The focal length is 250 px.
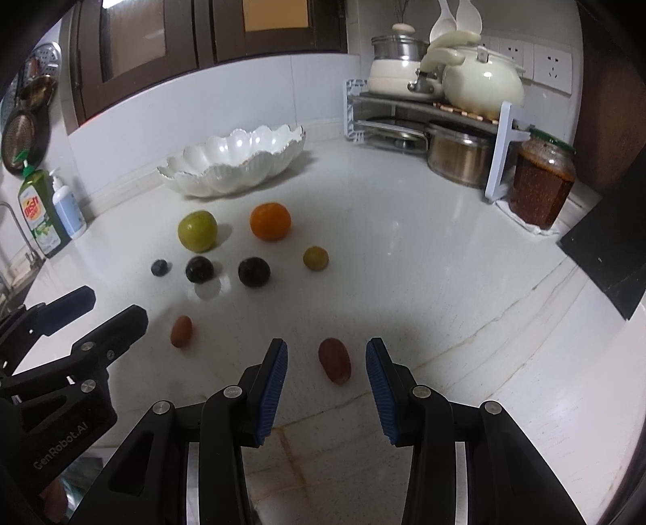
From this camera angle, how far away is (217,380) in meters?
0.156

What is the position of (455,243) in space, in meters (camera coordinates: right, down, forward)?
(0.145, -0.039, 0.254)

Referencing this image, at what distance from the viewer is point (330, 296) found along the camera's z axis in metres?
0.209

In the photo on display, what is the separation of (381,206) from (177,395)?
0.307m

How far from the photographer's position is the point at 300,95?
48.9cm

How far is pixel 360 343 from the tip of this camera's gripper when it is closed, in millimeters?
53

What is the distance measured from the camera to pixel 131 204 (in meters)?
0.420

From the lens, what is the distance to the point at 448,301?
197mm

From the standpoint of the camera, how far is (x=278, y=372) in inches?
3.72

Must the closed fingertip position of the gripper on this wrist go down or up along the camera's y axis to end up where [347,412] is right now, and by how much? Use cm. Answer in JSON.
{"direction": "down", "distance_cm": 4.8}

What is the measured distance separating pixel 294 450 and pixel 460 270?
0.214 m

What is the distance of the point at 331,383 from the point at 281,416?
40mm

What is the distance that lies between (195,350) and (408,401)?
0.168m

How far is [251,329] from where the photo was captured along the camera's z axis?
0.188 metres

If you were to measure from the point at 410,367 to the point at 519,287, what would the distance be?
157 mm

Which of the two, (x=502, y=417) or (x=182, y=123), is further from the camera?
(x=182, y=123)

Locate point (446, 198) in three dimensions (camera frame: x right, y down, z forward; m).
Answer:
(0.181, -0.119, 0.332)

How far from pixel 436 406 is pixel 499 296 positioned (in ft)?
0.615

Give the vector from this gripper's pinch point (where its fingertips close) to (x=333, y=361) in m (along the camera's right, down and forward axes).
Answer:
(0.003, 0.017, 0.025)

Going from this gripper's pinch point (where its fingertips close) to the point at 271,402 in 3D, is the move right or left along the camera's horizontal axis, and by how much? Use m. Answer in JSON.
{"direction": "left", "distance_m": 0.021}

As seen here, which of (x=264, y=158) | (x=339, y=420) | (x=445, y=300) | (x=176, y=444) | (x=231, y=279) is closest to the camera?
(x=176, y=444)

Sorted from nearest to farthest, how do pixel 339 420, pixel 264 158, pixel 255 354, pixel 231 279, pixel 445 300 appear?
pixel 339 420
pixel 255 354
pixel 445 300
pixel 231 279
pixel 264 158

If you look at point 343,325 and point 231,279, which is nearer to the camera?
point 343,325

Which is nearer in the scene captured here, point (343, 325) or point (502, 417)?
point (502, 417)

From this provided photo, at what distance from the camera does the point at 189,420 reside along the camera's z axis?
0.199 feet

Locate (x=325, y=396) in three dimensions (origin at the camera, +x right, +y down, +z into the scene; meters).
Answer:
(-0.001, 0.077, 0.148)

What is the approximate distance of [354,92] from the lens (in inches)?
18.38
